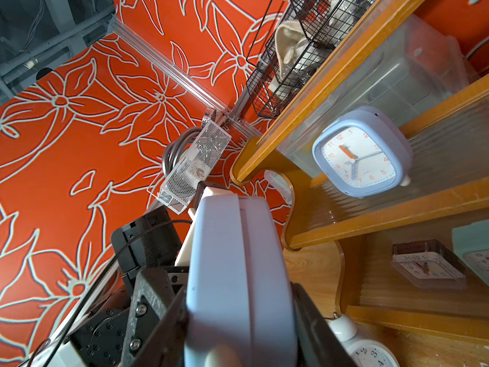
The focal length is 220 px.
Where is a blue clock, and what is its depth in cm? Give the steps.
Location: (361, 149)
Edges: (336, 119), (391, 188)
Size in the image = √((391 - 336)² + (188 - 119)²) = 88 px
True size ≈ 9.2 cm
Distance from the camera = focal length · true size / size in the image = 220 · 9.2 / 88 = 23.0 cm
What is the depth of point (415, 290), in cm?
32.1
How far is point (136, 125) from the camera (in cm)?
75.1
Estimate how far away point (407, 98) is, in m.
0.32
